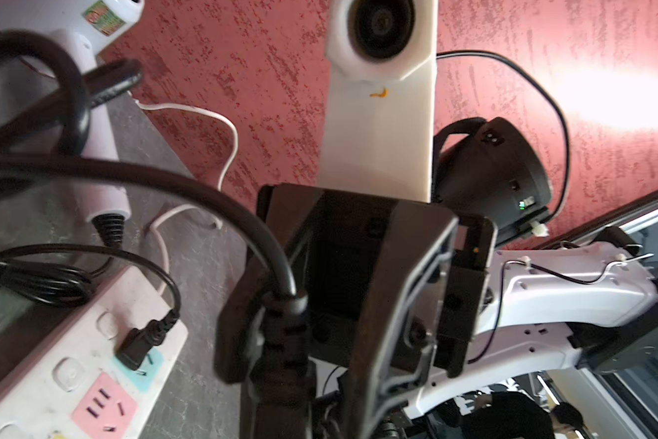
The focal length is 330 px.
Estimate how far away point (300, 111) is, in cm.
54.1
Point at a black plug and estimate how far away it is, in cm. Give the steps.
Location: (142, 339)
Opposite edges: (123, 364), (161, 319)
Span in pixels = sqrt((161 - 123)**2 + (364 - 319)**2) = 59 px
True span ~ 3.8 cm
Distance from the camera = focal length * true span / span in pixels = 330 * 3.8 / 59 = 21.3 cm
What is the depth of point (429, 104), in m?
0.124
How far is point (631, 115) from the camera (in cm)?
57.7
